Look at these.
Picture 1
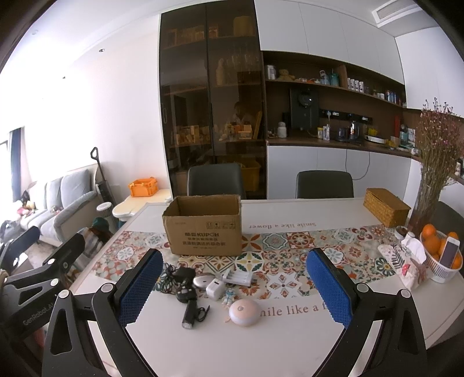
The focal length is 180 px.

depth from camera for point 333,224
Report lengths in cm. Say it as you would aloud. Sixty-six centimetres
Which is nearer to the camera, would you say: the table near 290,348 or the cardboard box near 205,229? The table
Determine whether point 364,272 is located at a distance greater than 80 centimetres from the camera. No
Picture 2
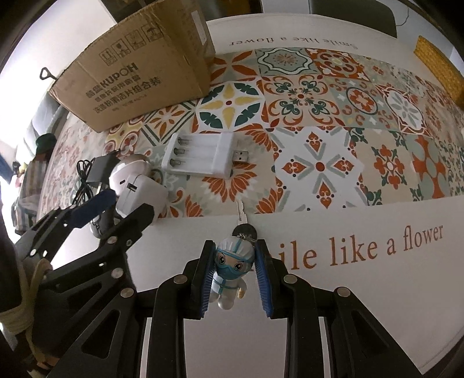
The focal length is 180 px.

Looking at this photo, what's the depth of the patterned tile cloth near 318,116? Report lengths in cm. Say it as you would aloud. Seventeen centimetres
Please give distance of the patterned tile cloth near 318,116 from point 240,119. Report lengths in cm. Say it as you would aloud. Nine centimetres
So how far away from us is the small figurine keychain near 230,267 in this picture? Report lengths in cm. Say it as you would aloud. Ten centimetres
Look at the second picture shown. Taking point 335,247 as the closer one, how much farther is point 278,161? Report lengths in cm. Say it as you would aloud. Three centimetres
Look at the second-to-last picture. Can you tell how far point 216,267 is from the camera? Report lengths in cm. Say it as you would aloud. Fifty-one centimetres
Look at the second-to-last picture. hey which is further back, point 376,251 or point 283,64 Point 283,64
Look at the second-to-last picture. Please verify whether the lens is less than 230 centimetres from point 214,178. Yes
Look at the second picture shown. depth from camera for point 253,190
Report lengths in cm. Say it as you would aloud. Seventeen centimetres
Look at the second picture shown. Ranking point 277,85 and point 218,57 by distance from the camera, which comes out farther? Point 218,57
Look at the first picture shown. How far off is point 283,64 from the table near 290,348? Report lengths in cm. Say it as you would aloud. One hundred eighty-six centimetres
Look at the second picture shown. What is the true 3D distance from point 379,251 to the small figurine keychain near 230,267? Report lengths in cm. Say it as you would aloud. Fourteen centimetres
